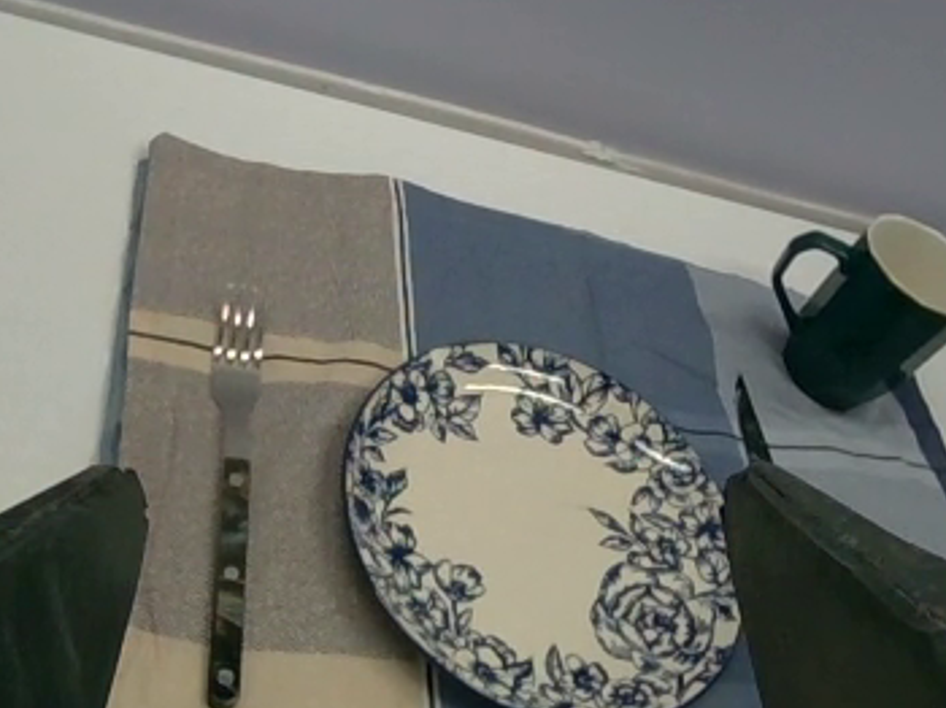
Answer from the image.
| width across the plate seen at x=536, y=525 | 21 cm. |
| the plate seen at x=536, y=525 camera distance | 53 cm. |
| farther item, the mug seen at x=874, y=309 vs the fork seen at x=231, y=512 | The mug. |
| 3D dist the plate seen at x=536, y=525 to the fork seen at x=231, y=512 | 15 cm. |
